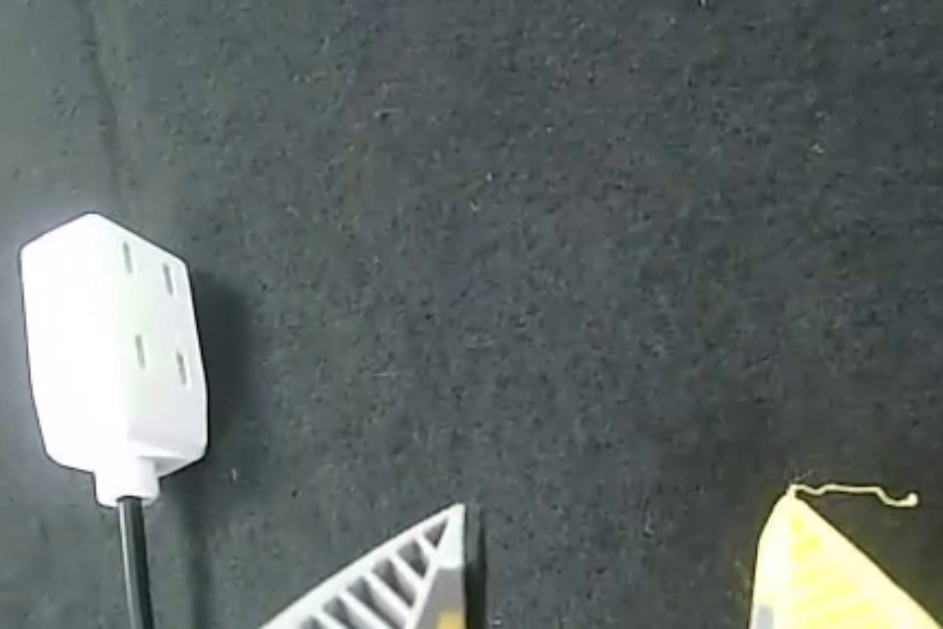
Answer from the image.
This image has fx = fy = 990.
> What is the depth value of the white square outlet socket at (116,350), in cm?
About 19.4cm.
